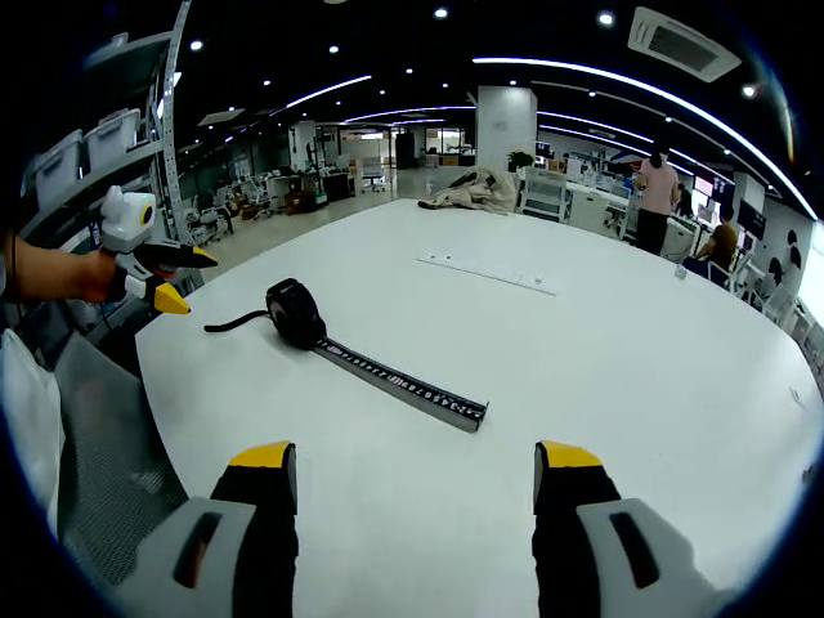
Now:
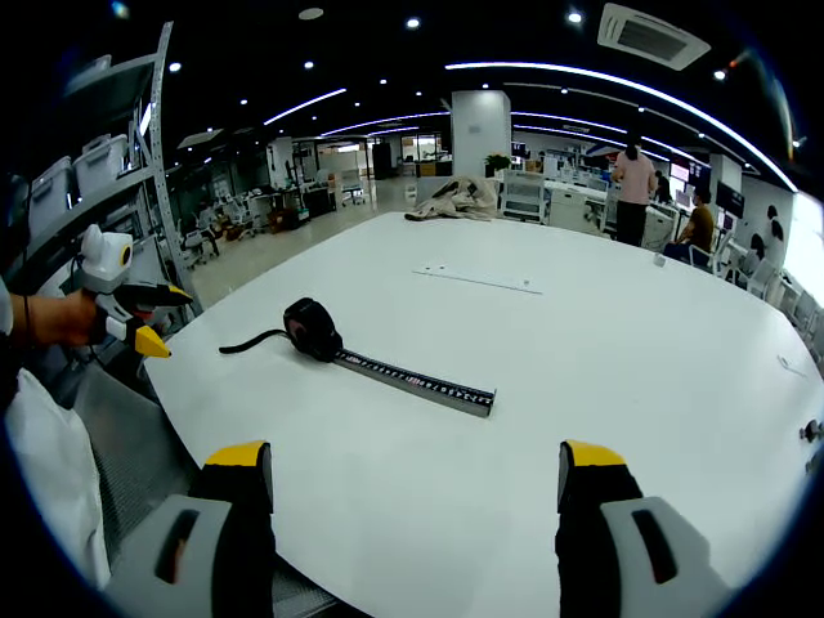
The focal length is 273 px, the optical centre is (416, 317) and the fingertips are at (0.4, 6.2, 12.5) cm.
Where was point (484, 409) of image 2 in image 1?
[473, 423]
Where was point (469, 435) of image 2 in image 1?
[454, 450]
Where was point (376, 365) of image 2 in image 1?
[357, 358]
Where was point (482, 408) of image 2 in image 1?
[470, 422]
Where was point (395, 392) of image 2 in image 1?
[376, 391]
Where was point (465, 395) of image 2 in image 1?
[452, 405]
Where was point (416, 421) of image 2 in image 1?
[397, 427]
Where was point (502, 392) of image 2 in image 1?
[494, 405]
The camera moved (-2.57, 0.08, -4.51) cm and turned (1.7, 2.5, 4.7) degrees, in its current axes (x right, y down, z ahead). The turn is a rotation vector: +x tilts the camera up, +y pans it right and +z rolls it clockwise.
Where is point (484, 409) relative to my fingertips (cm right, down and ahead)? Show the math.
Same point in image 1: (473, 423)
Lens distortion: small
Without the rotation = (473, 423) rotated by (-1.7, -2.5, -4.7) degrees = (470, 427)
Disparity in y = 427 - 409 = 18 px
Pixels from centre = 427 - 317 = 110 px
Depth = (focal length * move down - pixels from centre * move ahead) / disparity = (273 * 0.08 - 110 * (-4.51)) / 18 = (21.84 - (-496.1)) / 18 = 517.94 / 18 = 28.8 cm
Right of the camera ≈ 7.7 cm
Down from the camera ≈ 10.2 cm
From the fingertips = (right, down, depth) - fingertips = (7.7, 10.2, 28.8) - (0.4, 6.2, 12.5) = (7.3, 4.0, 16.3) cm
Between the fingers? no
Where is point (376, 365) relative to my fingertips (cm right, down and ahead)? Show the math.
Same point in image 1: (357, 358)
Lens distortion: small
Without the rotation = (357, 358) rotated by (-1.7, -2.5, -4.7) degrees = (348, 372)
Disparity in x = 348 - 376 = -28 px
Pixels from centre = 348 - 416 = -68 px
Depth = (focal length * move right - pixels from centre * move ahead) / disparity = (273 * (-2.57) - (-68) * (-4.51)) / (-28) = (-701.61 - 306.68) / (-28) = -1008.29 / (-28) = 36.0 cm
Right of the camera = (x - centre x) * depth / focal length = (376 - 416) * 36.0 / 273 = -5.3 cm
Down from the camera = (y - centre y) * depth / focal length = (365 - 317) * 36.0 / 273 = 6.3 cm
From the fingertips = (right, down, depth) - fingertips = (-5.3, 6.3, 36.0) - (0.4, 6.2, 12.5) = (-5.7, 0.1, 23.5) cm
Between the fingers? no
